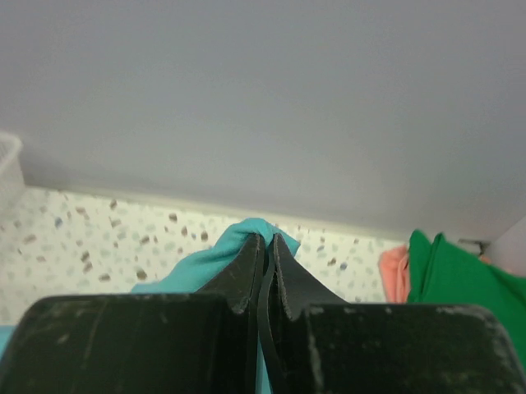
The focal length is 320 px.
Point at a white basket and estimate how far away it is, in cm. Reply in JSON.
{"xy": [11, 180], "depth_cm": 60.7}
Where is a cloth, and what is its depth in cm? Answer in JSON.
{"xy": [448, 275], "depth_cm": 52.8}
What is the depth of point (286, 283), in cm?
8.7
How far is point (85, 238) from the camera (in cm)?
60.2
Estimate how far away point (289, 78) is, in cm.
44.4
